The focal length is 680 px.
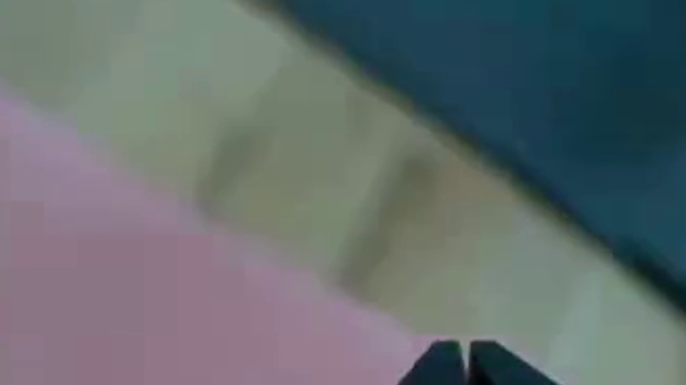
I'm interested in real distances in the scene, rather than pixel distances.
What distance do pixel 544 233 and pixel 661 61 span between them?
10.4cm

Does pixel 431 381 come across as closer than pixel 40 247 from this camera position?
Yes

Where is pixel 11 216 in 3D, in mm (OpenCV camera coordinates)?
(-86, 7, 180)

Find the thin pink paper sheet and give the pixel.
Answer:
(24, 304)

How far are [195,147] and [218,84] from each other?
2.3cm

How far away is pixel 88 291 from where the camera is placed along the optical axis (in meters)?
0.18

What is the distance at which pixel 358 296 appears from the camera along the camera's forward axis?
0.651ft

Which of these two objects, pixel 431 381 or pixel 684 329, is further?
pixel 684 329

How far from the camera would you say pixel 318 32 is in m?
0.23

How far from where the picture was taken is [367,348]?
0.19 meters

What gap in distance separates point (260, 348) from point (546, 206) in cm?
11.1

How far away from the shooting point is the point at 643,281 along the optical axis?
23.1 centimetres

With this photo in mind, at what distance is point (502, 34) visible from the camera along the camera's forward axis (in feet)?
0.84

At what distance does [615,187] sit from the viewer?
243mm

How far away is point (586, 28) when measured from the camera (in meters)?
0.27

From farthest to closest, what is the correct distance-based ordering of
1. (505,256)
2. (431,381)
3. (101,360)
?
(505,256) > (101,360) > (431,381)

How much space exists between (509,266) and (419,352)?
45mm

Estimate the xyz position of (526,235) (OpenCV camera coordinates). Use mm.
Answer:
(62, 15, 225)
